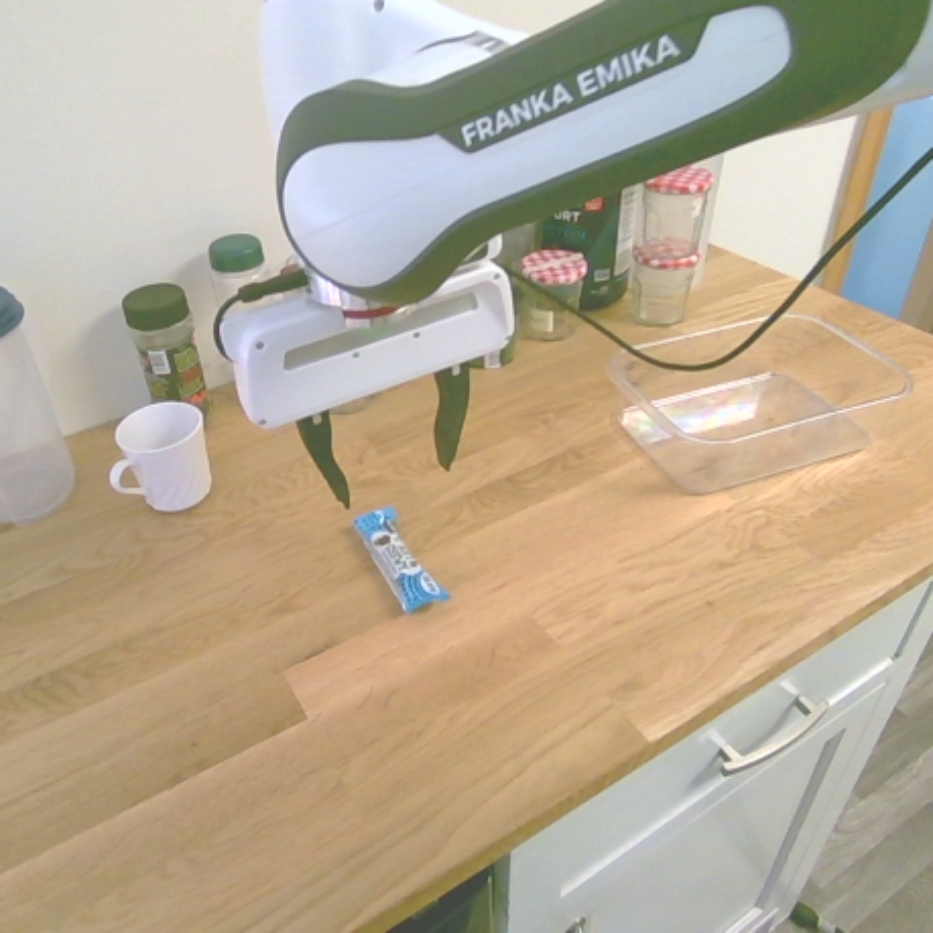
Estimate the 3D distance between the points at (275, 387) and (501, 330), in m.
0.17
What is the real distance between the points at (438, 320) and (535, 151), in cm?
25.4
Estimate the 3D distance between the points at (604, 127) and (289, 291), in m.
0.27
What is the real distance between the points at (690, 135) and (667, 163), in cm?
1.3
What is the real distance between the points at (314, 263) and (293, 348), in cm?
15.3
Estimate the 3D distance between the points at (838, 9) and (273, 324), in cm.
33.9
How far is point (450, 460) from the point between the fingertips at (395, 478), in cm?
4.6
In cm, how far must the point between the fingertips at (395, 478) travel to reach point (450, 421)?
6.5
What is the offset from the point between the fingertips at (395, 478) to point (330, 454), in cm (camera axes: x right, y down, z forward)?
-4.7, -2.0, -5.3
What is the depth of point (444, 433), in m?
0.61
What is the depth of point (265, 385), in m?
0.52
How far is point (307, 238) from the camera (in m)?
0.36
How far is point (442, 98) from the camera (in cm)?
30.3
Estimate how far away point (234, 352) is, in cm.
51.4
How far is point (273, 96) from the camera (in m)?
0.44
